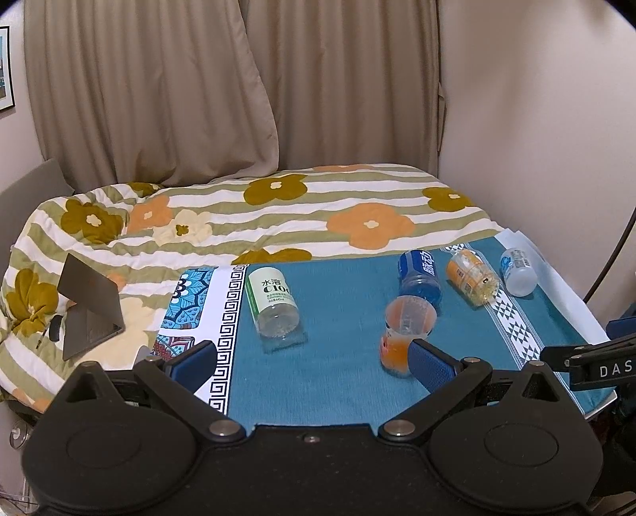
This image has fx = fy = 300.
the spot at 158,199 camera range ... 122.4 centimetres
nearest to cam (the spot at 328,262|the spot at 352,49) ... The spot at 328,262
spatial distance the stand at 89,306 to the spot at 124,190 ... 96.2 centimetres
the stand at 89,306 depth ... 59.4 centimetres
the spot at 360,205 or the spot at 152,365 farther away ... The spot at 360,205
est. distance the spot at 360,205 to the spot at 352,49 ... 86.7 centimetres
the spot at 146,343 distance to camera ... 62.8 centimetres
